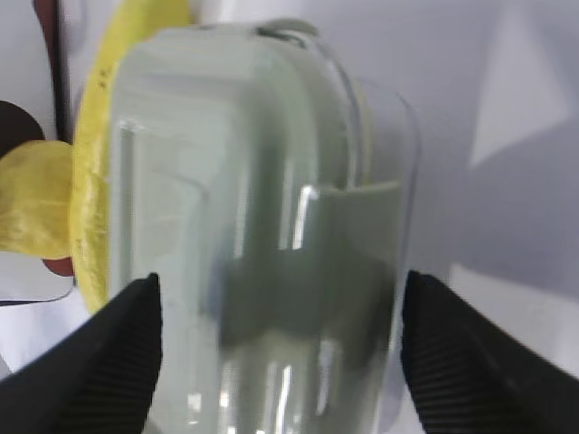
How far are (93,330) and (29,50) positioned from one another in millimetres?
321

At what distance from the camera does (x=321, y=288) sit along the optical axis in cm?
10.7

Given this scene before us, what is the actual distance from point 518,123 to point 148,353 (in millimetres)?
103

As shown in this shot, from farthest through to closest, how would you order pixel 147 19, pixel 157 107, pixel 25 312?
pixel 25 312
pixel 147 19
pixel 157 107

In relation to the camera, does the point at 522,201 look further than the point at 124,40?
No

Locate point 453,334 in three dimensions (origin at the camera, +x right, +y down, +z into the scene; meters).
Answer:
(0.030, 0.021, 0.091)

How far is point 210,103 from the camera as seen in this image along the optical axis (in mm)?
113

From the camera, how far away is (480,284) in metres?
0.14

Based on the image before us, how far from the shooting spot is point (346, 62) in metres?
0.16

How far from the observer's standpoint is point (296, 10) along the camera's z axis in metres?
0.18

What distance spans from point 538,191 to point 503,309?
0.108 ft

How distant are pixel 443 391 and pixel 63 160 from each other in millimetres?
272

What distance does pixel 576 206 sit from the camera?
0.384 ft

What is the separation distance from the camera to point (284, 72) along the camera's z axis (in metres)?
0.10

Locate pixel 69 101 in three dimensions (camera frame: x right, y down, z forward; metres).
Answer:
(-0.161, -0.084, 0.363)

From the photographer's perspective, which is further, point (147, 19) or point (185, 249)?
point (147, 19)

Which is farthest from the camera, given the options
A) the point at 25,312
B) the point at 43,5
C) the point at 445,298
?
the point at 25,312

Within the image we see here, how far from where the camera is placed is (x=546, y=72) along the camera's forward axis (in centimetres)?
11.8

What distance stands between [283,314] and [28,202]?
0.23 meters

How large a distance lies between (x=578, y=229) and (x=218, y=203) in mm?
84

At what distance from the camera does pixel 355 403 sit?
0.395ft

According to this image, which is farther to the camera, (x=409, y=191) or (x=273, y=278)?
(x=409, y=191)

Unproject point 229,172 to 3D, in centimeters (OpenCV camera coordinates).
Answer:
(-1.3, -1.0, 11.0)
